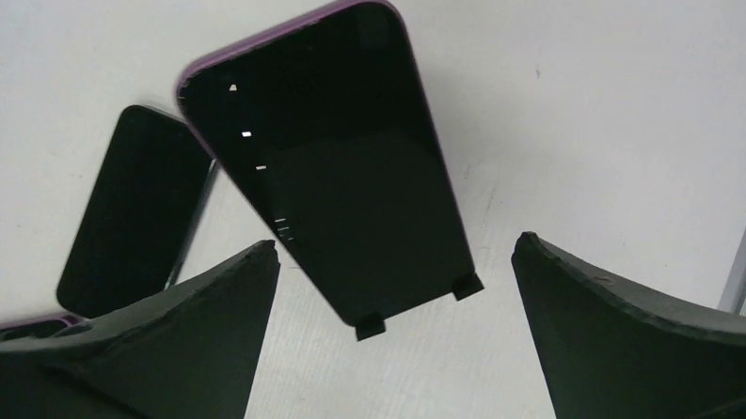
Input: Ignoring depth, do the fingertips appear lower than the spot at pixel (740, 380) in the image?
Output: No.
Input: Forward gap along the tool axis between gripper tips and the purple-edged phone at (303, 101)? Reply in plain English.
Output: Depth-wise, along the approach, the purple-edged phone at (303, 101) lies in front of the fingers by 21 millimetres.
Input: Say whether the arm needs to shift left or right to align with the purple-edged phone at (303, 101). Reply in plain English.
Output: For alignment with the purple-edged phone at (303, 101), the direction of travel is left.
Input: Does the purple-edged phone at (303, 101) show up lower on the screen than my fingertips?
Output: No.
